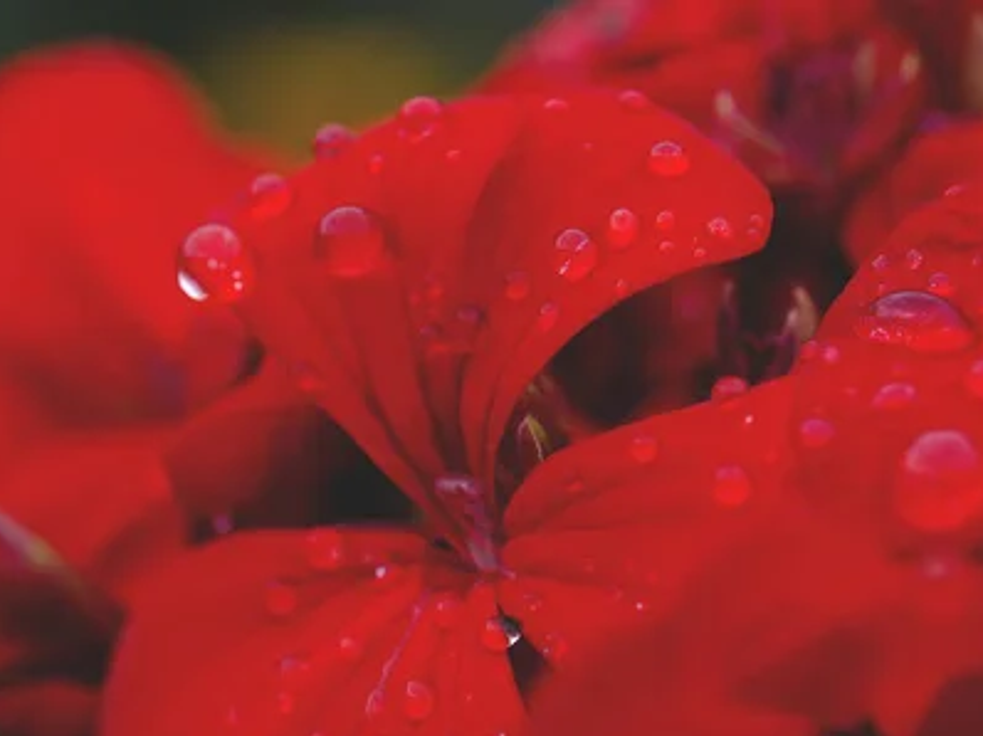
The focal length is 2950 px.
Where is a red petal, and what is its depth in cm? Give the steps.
Pixel: (460, 258)
Endpoints: (282, 356), (712, 149)
Size in the image = √((712 − 282)² + (356 − 149)²) = 477 px
True size ≈ 1.5 cm
Distance = focal length × true size ÷ size in the image = 2950 × 1.5 ÷ 477 = 9.3 cm
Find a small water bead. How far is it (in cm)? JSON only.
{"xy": [917, 322], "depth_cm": 8.1}
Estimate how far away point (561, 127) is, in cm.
9.1
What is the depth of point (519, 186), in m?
0.090
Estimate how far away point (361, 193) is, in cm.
9.1
